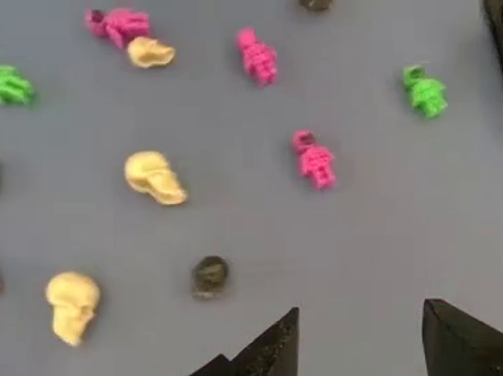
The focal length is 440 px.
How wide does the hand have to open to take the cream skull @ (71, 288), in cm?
2.3 centimetres

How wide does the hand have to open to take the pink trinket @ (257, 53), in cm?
2.1 centimetres

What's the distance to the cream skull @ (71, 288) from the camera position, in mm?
200 millimetres

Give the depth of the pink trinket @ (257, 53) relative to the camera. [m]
0.257 metres

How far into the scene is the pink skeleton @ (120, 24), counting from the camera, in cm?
24.8 centimetres

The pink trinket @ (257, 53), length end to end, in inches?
1.2 inches

